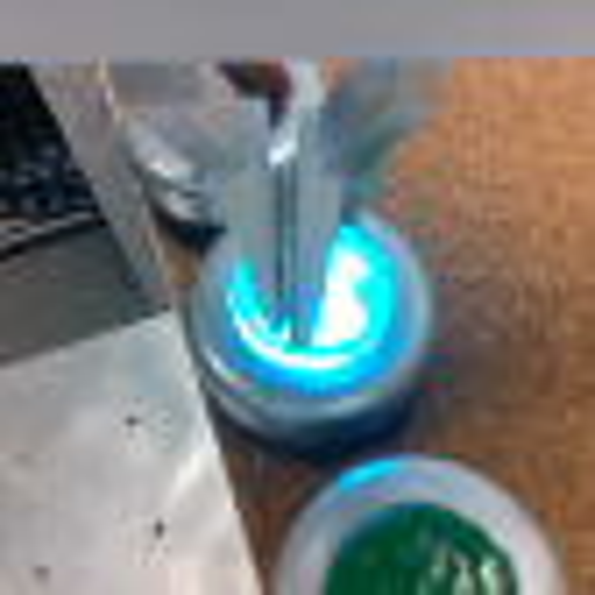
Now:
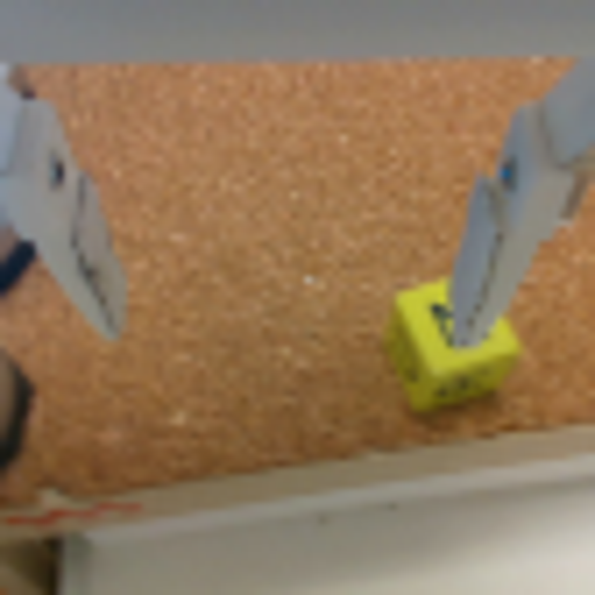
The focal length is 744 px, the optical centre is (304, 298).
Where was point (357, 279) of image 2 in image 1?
out of view
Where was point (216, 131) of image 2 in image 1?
[572, 121]
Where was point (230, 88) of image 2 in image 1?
[561, 62]
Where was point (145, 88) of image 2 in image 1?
[453, 85]
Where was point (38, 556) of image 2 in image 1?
out of view
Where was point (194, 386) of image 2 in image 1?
out of view
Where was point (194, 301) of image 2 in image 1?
out of view
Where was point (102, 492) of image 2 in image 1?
out of view
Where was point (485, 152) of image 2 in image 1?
out of view
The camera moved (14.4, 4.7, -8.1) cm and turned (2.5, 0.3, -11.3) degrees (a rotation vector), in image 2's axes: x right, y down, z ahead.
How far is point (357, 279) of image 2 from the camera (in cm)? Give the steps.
Same point in image 1: out of view, so can't triangulate
Depth by eye ~ 31.0 cm
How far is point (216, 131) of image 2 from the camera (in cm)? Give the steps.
Same point in image 1: (572, 121)
Lens distortion: small
With the camera's turn undone = (572, 121) rotated by (-2.5, -0.3, 11.3) degrees = (592, 210)
Parallax in x = 592 - 216 = 376 px
Pixels from centre = 592 - 304 = 288 px
Depth = (focal length * move right - pixels from centre * move ahead) / parallax = (744 * 14.4 - 288 * (-8.1)) / 376 = (10713.6 - (-2332.8)) / 376 = 13046.4 / 376 = 34.7 cm
